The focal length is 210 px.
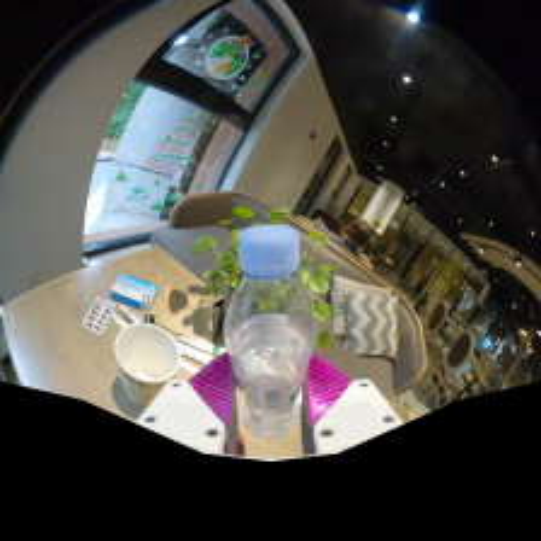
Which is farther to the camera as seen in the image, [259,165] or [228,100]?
[259,165]

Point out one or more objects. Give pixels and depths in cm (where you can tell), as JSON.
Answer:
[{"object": "striped cushion", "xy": [370, 312], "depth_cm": 113.4}, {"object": "small white cup", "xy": [148, 356], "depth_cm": 24.9}, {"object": "wooden table", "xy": [73, 310]}, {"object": "clear plastic water bottle", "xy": [269, 334]}, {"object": "green leafy plant", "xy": [225, 266], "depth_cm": 43.8}, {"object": "blister strip", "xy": [100, 317], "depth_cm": 31.1}]

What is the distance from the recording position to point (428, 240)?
4.732 meters

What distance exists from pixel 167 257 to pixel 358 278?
119.0 centimetres

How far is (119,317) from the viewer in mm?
345

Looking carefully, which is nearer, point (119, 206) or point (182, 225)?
point (119, 206)

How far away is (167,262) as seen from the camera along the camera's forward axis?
0.593m

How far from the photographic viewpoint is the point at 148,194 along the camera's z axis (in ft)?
3.630

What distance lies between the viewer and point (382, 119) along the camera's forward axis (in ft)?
7.049

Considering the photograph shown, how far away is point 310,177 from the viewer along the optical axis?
3243mm

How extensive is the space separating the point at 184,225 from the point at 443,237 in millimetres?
6442

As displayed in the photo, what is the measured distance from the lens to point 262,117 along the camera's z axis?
56.32 inches

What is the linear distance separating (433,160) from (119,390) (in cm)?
408.5

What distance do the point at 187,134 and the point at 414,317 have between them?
6.416ft

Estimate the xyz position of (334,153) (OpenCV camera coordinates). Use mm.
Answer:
(1207, -2236, 3499)

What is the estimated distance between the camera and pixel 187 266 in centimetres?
91.0

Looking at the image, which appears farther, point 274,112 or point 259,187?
point 259,187

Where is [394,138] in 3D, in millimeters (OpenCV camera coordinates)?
(2033, -2156, 2509)
